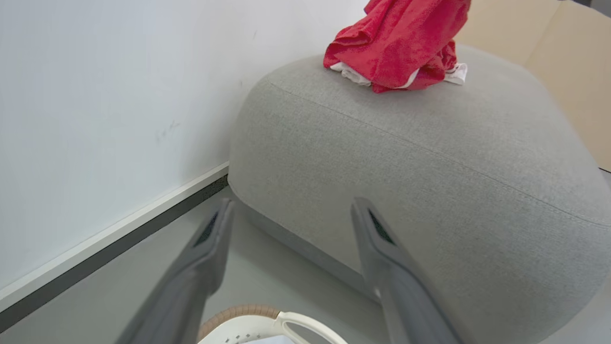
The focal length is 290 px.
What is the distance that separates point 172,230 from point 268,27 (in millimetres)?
467

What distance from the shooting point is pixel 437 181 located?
0.360 m

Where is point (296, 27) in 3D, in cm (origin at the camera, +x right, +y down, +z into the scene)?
(-2.2, -34.6, 69.5)

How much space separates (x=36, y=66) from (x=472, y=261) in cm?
55.0

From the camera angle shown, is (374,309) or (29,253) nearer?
(29,253)

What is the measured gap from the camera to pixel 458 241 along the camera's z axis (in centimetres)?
36.0

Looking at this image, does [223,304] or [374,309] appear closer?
[223,304]

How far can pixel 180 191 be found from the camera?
56.4cm

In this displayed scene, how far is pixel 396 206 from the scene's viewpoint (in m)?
0.382

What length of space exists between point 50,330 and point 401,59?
0.622m

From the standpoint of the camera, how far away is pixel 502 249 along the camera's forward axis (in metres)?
0.342

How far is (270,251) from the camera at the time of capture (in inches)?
22.79

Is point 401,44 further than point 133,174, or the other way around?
point 133,174

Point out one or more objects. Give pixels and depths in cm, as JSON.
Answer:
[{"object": "clothing", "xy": [402, 23], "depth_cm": 39.6}]

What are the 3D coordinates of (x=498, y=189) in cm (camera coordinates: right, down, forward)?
(22.5, 2.1, 34.3)

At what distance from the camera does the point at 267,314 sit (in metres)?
0.323

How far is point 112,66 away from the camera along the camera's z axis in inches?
13.93

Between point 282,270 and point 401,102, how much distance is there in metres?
0.367
